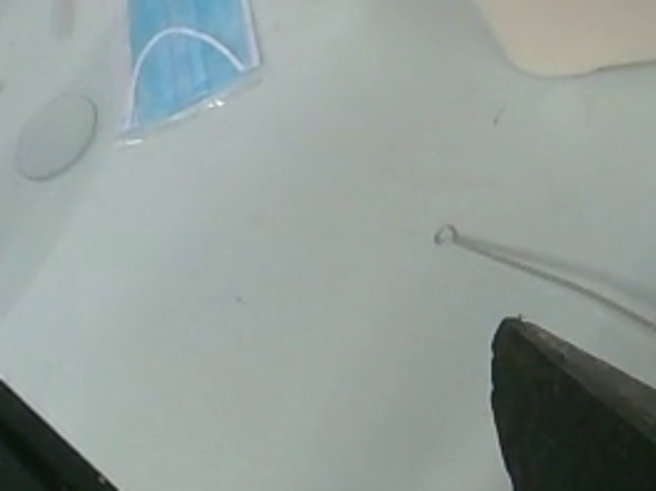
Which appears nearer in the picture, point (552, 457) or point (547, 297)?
point (552, 457)

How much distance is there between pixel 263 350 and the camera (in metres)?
0.44

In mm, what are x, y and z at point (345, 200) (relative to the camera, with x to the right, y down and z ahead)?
(7, -21, 463)

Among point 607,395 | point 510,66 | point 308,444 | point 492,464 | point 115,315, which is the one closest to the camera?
point 607,395

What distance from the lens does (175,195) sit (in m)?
0.51

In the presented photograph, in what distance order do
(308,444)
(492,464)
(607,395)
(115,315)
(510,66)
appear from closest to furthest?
(607,395) < (492,464) < (308,444) < (510,66) < (115,315)

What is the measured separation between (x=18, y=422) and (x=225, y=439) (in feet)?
0.42

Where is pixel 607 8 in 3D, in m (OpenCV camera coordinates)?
(0.108, -0.093, 0.396)

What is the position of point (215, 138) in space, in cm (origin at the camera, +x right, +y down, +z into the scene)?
(-6.1, -5.7, 51.9)

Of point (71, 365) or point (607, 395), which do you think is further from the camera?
point (71, 365)

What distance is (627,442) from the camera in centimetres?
10.5

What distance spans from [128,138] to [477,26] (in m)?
0.20

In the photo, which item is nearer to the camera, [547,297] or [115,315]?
[547,297]

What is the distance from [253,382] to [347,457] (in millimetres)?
60

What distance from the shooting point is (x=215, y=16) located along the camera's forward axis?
1.859 feet

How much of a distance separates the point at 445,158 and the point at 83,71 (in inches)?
10.27

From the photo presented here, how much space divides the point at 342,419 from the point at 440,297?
0.214 ft

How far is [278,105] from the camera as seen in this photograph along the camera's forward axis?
0.51m

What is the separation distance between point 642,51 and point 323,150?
0.15 meters

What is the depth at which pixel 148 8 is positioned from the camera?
59.8 centimetres

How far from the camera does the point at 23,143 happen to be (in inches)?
23.09

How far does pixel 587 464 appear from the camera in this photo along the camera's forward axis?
116mm

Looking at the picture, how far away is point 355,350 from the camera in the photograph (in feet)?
1.39
